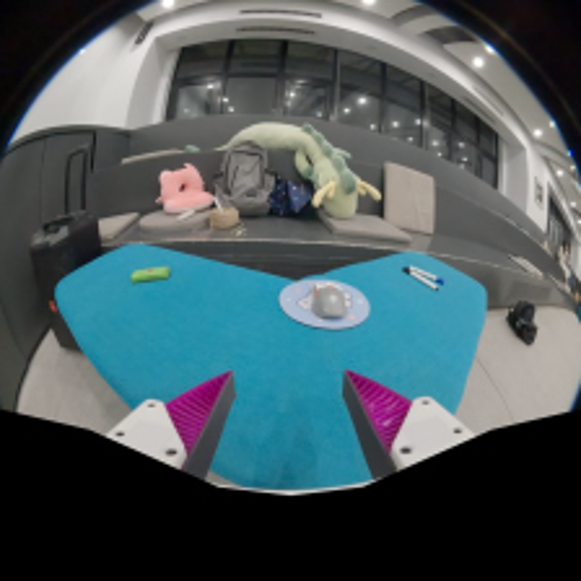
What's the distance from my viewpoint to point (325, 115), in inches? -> I'd say 87.2 in.
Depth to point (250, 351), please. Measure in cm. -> I'd say 35.4 cm.
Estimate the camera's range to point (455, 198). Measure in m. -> I'd estimate 1.432 m.
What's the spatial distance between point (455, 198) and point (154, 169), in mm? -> approx 2293 mm
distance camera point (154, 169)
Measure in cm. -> About 108.9 cm from the camera.
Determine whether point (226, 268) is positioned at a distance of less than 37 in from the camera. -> yes
